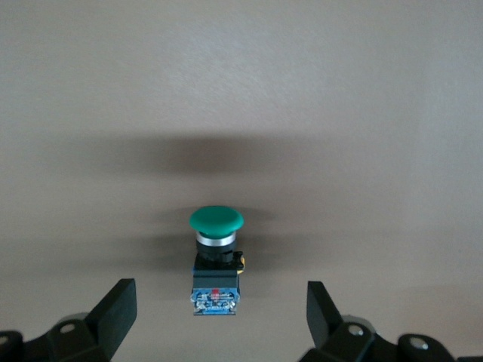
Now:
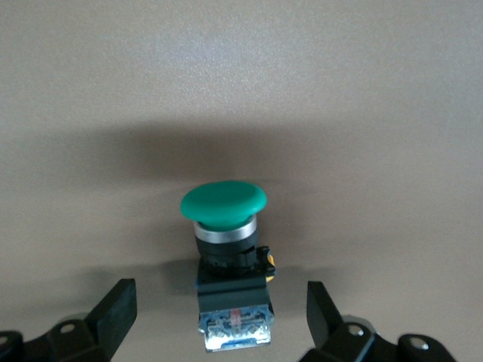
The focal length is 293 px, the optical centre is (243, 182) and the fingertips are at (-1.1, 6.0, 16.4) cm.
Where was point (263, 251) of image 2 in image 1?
[237, 254]
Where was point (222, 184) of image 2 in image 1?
[217, 207]
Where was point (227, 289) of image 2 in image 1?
[212, 275]
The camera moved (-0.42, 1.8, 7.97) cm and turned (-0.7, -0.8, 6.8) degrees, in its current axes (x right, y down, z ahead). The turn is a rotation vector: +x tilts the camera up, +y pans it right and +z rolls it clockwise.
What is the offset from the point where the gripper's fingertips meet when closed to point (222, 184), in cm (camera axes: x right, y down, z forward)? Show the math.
Same point in image 1: (217, 207)
Lens distortion: small
With the camera's turn undone = (217, 207) rotated by (0.7, 0.8, -6.8) degrees = (224, 206)
Shift in y = 206 - 184 = 22 px
Pixels from centre = 206 - 182 = 24 px
Depth = (focal length · move down - pixels from centre · move ahead) / shift = (293 · 1.8 - 24 · 7.97) / 22 = (527.4 - 191.28) / 22 = 336.12 / 22 = 15.3 cm
Right of the camera = (x - centre x) · depth / focal length = (222 - 243) · 15.3 / 293 = -1.1 cm
Down from the camera = (y - centre y) · depth / focal length = (184 - 182) · 15.3 / 293 = 0.1 cm
From the fingertips = (right, down, depth) - fingertips = (-1.1, 0.1, 15.3) - (-1.1, 6.0, 16.4) = (0.0, -5.9, -1.1) cm
Between the fingers? no
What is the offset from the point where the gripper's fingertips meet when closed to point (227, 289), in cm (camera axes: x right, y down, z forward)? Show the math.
Same point in image 1: (212, 275)
Lens distortion: small
With the camera's turn undone = (212, 275) rotated by (0.7, 0.8, -6.8) degrees = (227, 274)
Shift in y = 274 - 289 = -15 px
Pixels from centre = 274 - 182 = 92 px
Depth = (focal length · move down - pixels from centre · move ahead) / shift = (293 · 1.8 - 92 · 7.97) / (-15) = (527.4 - 733.24) / (-15) = -205.84 / (-15) = 13.7 cm
Right of the camera = (x - centre x) · depth / focal length = (227 - 243) · 13.7 / 293 = -0.7 cm
Down from the camera = (y - centre y) · depth / focal length = (289 - 182) · 13.7 / 293 = 5.0 cm
From the fingertips = (right, down, depth) - fingertips = (-0.7, 5.0, 13.7) - (-1.1, 6.0, 16.4) = (0.4, -1.0, -2.7) cm
Between the fingers? maybe
